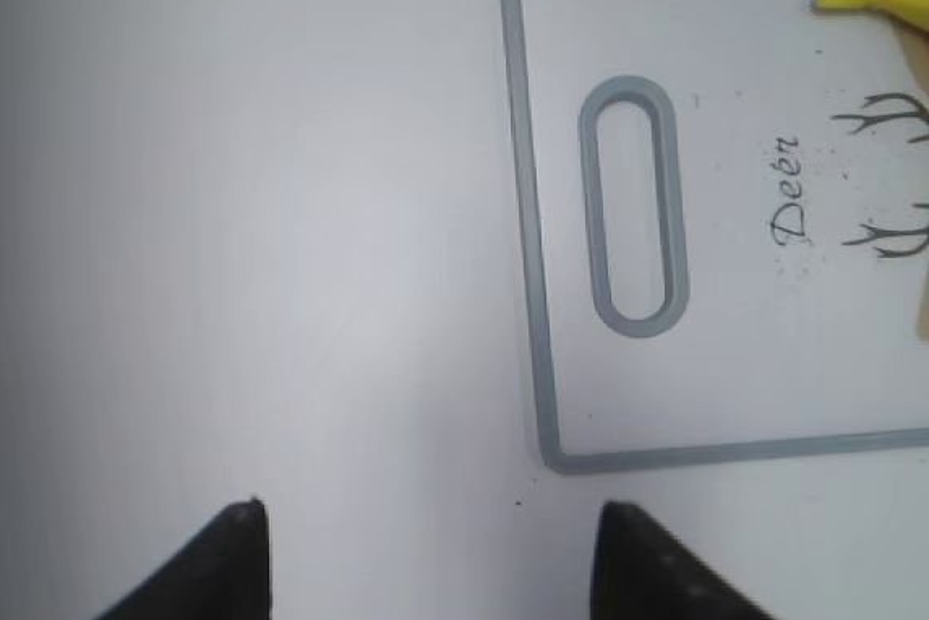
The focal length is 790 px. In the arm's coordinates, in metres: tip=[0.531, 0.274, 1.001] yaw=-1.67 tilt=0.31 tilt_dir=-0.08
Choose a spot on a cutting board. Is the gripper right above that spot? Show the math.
Cutting board: at (793, 343)
Going straight down, the gripper lands at: (423, 402)
Gap right in the picture ≈ 0.157 m
Gap up in the picture ≈ 0.029 m
Picture right, in the arm's axes = (cos(yaw), sin(yaw)) = (cos(-1.67), sin(-1.67)) = (-0.099, -0.995)
Picture up, in the arm's axes = (-sin(yaw), cos(yaw)) = (0.995, -0.099)
Move = gap right * picture right + gap up * picture up = 0.157 * (-0.099, -0.995) + 0.029 * (0.995, -0.099) = (0.013, -0.159) m
Target = tip + move = (0.531, 0.274) + (0.013, -0.159) = (0.544, 0.115) m
Distance to move = sqrt(0.013^2 + (-0.159)^2) = 0.160 m
Lined up (within 0.02 m)? 0.160 >= 0.02, so no
